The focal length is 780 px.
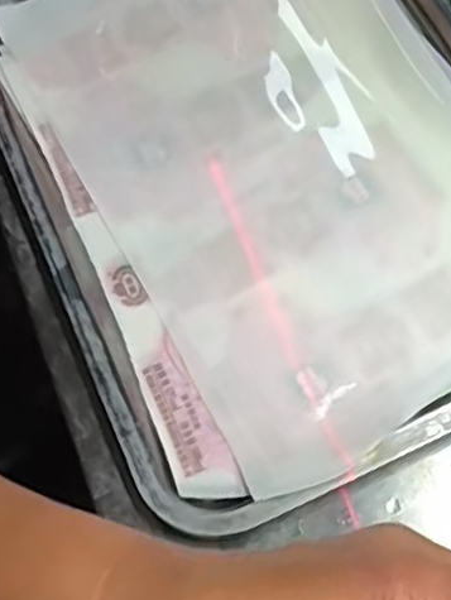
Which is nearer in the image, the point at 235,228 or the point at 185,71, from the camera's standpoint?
the point at 235,228

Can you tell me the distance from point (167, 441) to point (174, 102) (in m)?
0.196

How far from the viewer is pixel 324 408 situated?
0.350 m

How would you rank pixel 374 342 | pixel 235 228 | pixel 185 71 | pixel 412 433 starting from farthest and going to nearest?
pixel 185 71 → pixel 235 228 → pixel 374 342 → pixel 412 433

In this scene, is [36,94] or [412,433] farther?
[36,94]

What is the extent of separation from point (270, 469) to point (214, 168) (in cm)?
16.7

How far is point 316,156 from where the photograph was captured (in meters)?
0.410

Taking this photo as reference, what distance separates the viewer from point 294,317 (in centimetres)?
37.7

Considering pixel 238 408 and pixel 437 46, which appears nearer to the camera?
pixel 238 408

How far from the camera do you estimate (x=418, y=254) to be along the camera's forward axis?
383 millimetres

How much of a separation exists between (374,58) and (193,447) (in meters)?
0.238

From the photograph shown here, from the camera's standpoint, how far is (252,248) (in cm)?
39.7

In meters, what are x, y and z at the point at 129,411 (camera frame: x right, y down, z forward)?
(-0.042, 0.050, 0.355)

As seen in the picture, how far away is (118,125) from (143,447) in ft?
0.615

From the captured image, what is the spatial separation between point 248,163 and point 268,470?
0.550ft

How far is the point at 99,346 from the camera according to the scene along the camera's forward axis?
1.212ft

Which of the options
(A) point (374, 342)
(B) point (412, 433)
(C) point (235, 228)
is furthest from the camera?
(C) point (235, 228)

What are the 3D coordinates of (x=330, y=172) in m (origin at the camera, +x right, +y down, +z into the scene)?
(0.055, -0.066, 0.407)

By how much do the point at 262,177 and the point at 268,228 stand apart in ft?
0.096

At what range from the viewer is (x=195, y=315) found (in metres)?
0.385

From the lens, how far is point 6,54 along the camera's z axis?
46.6 centimetres

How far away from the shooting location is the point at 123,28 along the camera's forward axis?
0.473 meters

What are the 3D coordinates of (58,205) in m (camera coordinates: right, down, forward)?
(-0.083, -0.047, 0.412)
